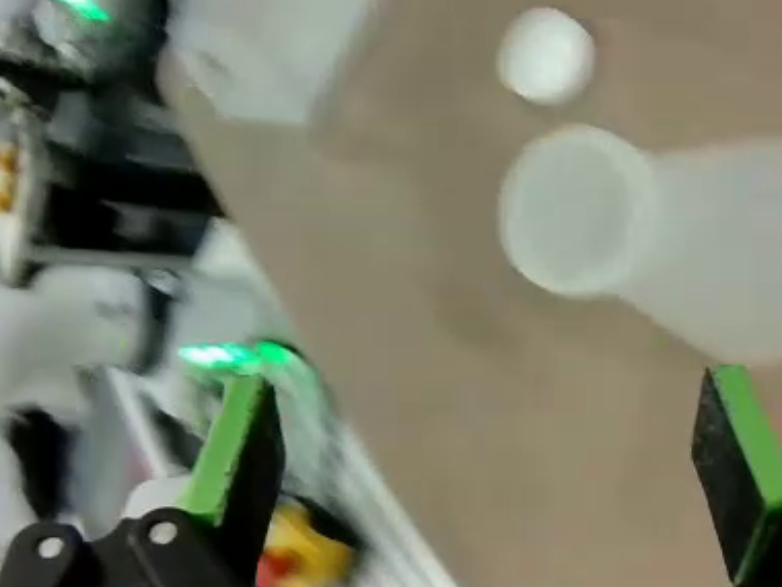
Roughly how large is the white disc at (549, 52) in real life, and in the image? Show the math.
Real size ≈ 5.6 cm
Edge pixels: (522, 98), (571, 16)
Size in the image = √((571 − 522)² + (98 − 16)²) = 96 px
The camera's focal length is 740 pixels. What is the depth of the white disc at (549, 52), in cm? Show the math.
Depth = focal length × real size / size in the image = 740 × 5.6 / 96 = 43.2 cm
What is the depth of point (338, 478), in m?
0.719
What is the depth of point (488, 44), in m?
0.475
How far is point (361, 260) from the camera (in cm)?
52.8
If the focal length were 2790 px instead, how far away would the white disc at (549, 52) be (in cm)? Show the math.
Depth = focal length × real size / size in the image = 2790 × 5.6 / 96 = 162.7 cm
